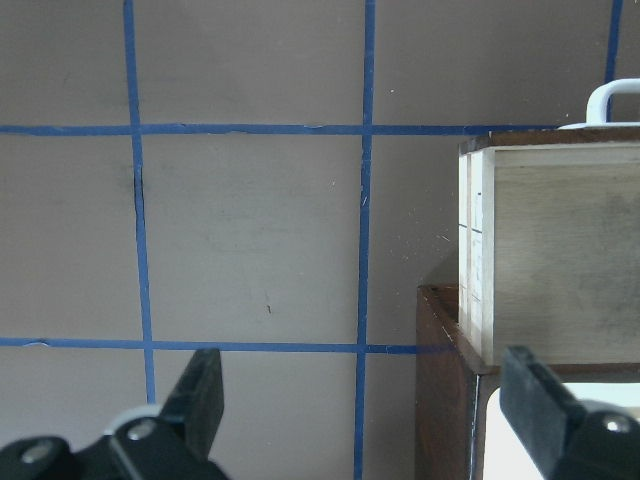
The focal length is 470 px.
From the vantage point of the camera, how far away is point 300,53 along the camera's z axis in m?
0.456

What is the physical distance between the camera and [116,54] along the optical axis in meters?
0.459

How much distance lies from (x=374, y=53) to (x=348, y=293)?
24.2cm

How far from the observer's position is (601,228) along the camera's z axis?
1.159ft

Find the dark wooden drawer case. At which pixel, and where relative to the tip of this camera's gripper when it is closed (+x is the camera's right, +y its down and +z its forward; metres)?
(440, 379), offset (0.082, 0.078, 0.227)

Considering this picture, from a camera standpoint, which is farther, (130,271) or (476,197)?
(130,271)

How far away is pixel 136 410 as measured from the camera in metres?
0.520

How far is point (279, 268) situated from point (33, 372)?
0.989 ft

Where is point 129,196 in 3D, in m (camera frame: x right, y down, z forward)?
(-0.205, -0.044, 0.482)

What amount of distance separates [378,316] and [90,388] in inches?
12.96

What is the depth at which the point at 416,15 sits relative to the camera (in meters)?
0.449

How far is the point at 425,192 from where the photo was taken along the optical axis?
0.475 meters

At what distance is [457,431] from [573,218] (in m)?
0.180

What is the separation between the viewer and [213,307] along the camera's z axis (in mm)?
500

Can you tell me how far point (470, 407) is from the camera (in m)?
0.301

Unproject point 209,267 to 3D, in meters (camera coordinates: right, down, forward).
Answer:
(-0.125, 0.030, 0.493)

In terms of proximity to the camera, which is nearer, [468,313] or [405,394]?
[468,313]

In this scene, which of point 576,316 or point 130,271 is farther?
point 130,271
